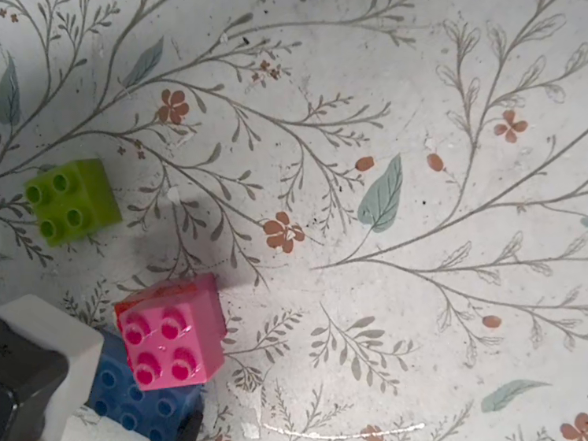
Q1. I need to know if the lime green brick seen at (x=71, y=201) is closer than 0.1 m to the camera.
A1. no

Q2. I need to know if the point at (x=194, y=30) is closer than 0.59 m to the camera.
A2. yes

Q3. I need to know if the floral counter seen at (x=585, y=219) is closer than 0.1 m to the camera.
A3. no

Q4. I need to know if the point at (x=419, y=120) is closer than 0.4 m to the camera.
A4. yes

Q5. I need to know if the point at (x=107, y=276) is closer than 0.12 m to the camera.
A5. no

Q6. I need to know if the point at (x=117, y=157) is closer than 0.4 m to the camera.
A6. yes

